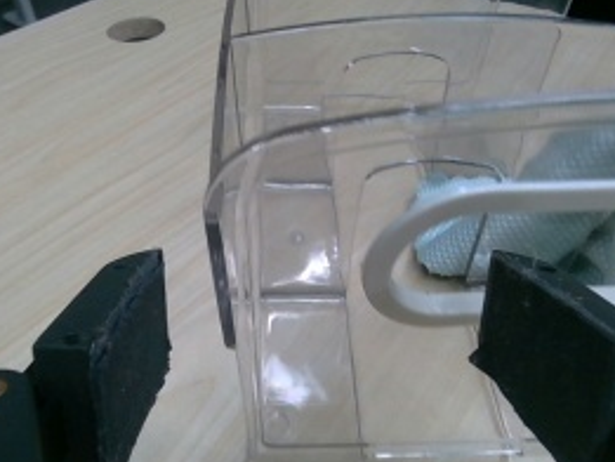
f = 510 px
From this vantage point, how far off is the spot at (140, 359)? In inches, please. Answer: Relative to the camera, the spot at (140, 359) sits at a depth of 3 inches.
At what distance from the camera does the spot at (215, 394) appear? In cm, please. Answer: The spot at (215, 394) appears at a camera distance of 21 centimetres.
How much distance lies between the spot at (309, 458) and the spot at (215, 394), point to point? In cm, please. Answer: In the real scene, the spot at (309, 458) and the spot at (215, 394) are separated by 5 centimetres, point to point.
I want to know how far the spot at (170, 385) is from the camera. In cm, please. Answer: The spot at (170, 385) lies at roughly 21 centimetres from the camera.
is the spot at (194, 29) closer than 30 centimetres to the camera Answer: No.
